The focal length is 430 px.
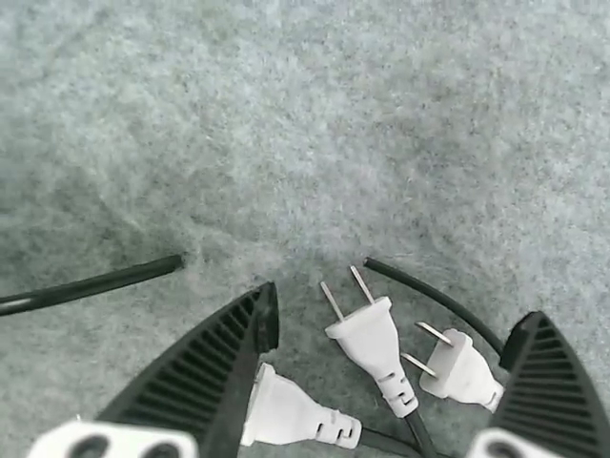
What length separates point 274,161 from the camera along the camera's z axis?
16.0cm

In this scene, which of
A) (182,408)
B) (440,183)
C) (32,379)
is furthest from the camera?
(440,183)

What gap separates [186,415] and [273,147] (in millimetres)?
102

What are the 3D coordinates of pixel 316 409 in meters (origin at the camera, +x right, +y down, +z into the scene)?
(0.005, 0.060, 0.141)

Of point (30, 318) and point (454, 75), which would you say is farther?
point (454, 75)

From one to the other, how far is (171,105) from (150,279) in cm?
6.2

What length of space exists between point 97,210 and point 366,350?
103 millimetres

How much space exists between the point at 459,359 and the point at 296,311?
0.060m

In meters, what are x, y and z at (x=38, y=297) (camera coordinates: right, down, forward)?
(-0.082, 0.023, 0.135)

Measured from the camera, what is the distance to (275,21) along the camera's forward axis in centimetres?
16.7

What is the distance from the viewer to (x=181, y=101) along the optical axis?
157 mm

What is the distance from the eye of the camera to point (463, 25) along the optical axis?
0.184m

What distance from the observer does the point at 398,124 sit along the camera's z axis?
0.172m

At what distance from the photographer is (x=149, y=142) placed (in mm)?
153

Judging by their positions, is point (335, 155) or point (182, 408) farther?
point (335, 155)

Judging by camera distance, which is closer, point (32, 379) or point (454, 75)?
point (32, 379)

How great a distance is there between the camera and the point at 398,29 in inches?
6.98

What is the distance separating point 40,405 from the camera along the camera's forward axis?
136 mm

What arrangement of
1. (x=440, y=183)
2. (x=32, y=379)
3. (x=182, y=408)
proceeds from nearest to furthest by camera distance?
(x=182, y=408)
(x=32, y=379)
(x=440, y=183)

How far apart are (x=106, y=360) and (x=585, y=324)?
0.182 m

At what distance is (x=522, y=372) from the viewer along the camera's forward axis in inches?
3.65

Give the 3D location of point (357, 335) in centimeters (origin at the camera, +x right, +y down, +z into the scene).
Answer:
(2.0, 3.8, 14.8)

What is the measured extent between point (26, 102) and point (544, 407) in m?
0.172
